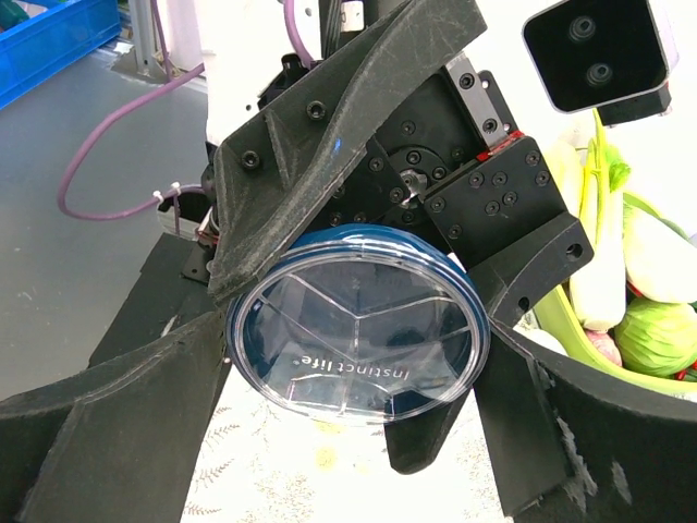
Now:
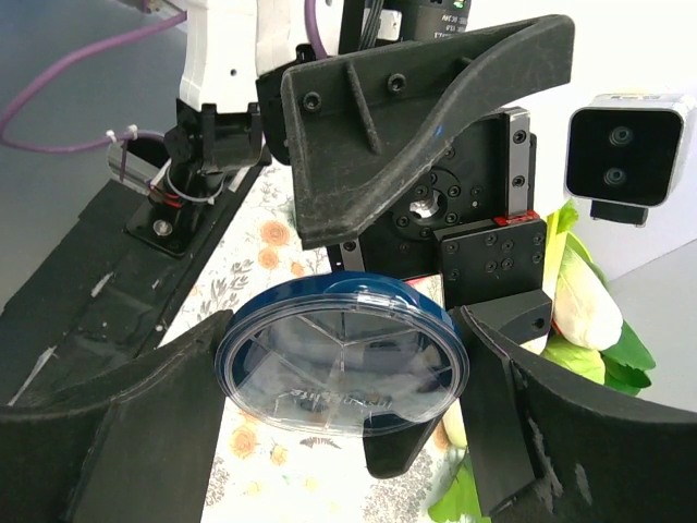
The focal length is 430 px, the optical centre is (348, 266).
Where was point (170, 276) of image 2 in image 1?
hidden
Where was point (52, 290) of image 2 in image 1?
[127, 339]
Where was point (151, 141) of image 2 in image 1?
[194, 194]
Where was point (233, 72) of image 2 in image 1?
[248, 107]
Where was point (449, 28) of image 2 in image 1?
out of view
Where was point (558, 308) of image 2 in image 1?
[630, 268]
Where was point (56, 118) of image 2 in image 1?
[110, 190]
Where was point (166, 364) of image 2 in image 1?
on the gripper
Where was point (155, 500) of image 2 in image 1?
on the gripper
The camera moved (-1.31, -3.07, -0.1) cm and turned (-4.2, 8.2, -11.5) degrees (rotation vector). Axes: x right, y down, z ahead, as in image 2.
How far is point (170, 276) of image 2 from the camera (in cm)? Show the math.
Same point in image 1: hidden, so can't triangulate
Depth by eye ≈ 46.4 cm
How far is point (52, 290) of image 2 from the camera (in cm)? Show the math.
Same point in image 1: (127, 339)
Lens distortion: small
Without the rotation = (127, 339) rotated by (4.2, -8.2, 11.5) degrees = (36, 257)
Disparity in y = 257 − 290 = -33 px
Pixels from centre = 257 − 266 = -9 px
Depth = (focal length × move down − pixels from centre × move ahead) / disparity = (430 × (-3.07) − (-9) × (-0.1)) / (-33) = (-1320.1 − 0.9) / (-33) = -1321 / (-33) = 40.0 cm
